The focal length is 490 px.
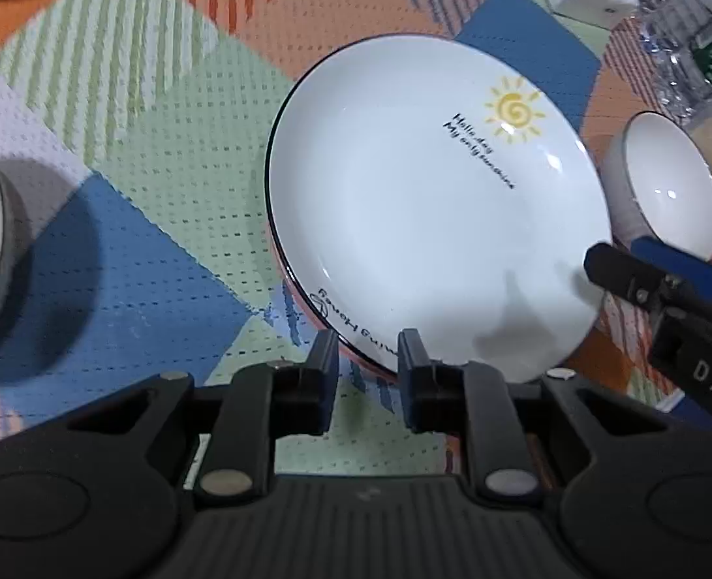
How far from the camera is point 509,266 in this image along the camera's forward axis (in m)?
0.272

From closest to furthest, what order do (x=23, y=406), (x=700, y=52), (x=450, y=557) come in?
(x=450, y=557) → (x=23, y=406) → (x=700, y=52)

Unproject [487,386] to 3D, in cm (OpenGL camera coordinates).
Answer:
(2.6, -2.0, -9.4)

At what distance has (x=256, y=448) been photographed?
2.88 inches

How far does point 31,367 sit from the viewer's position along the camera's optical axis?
0.206 m

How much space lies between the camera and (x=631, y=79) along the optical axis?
0.394 m

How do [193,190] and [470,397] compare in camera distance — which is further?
[193,190]

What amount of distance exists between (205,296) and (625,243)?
0.902 ft

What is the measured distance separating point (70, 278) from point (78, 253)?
0.014m

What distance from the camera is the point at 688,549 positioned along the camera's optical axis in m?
0.044

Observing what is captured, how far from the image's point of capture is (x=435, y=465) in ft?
0.845

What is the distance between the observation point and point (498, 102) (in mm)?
282

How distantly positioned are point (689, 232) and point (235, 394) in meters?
0.376

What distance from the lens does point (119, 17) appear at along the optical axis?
252mm

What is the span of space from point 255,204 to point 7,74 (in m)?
0.185

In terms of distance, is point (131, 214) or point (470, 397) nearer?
point (470, 397)

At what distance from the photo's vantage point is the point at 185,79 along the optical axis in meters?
0.260

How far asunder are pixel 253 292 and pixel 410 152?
0.119 metres

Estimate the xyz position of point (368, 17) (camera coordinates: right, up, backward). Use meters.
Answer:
(0.008, 0.192, -0.310)

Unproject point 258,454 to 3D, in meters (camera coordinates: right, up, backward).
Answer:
(-0.015, -0.026, -0.071)

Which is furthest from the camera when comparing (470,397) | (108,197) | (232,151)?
(232,151)

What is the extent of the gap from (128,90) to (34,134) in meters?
0.063

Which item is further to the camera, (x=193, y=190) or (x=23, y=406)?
(x=193, y=190)
